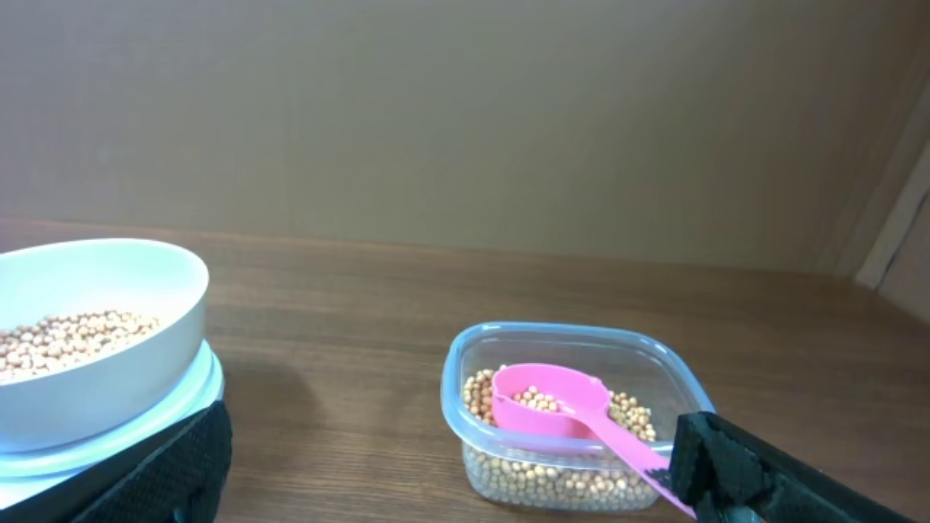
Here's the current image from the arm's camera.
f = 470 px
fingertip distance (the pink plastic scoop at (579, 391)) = 24.3 cm
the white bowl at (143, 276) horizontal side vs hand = left
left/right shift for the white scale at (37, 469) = 21.8 cm left
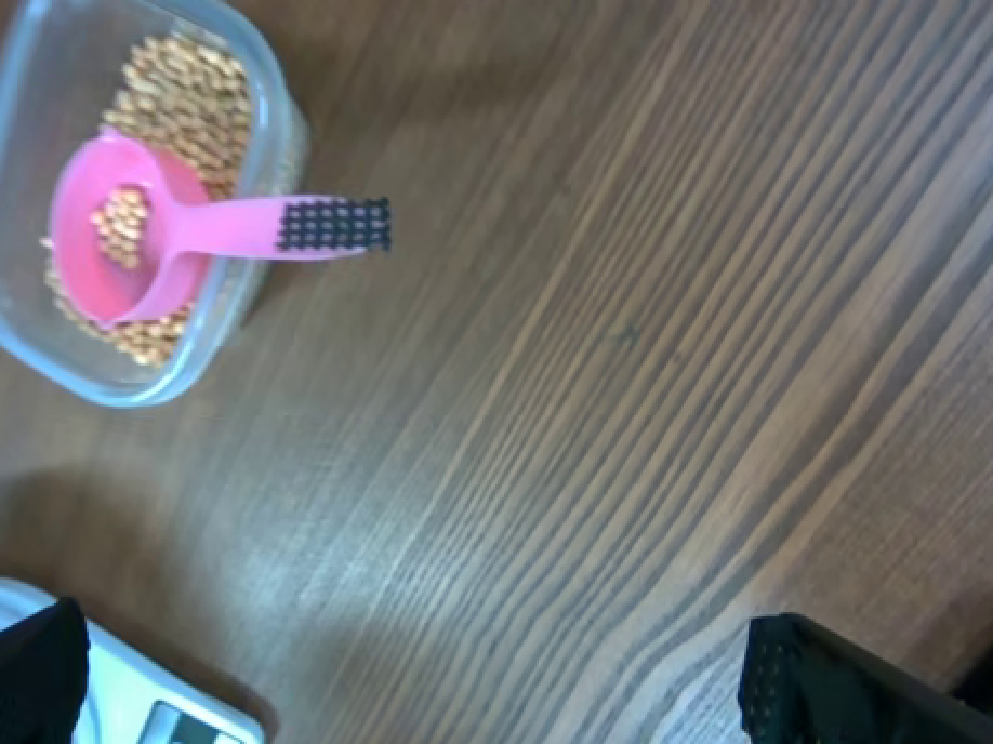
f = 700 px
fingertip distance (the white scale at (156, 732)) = 35.5 cm
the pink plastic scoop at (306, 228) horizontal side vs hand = left
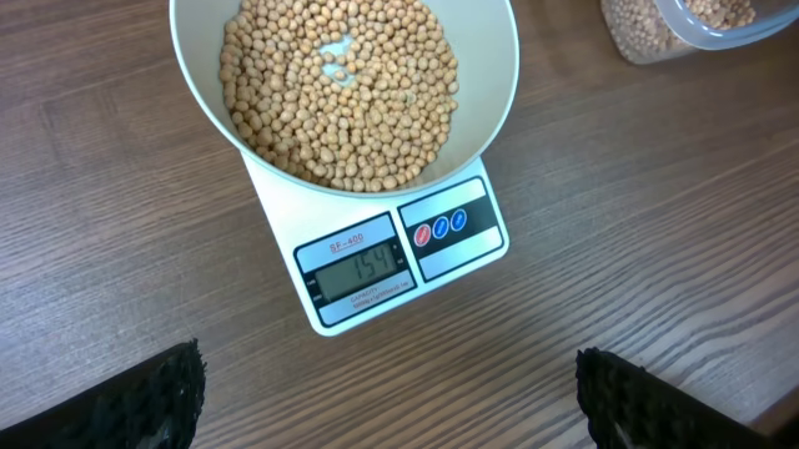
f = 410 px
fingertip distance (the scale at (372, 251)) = 17.2 cm
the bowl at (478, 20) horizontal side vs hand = right
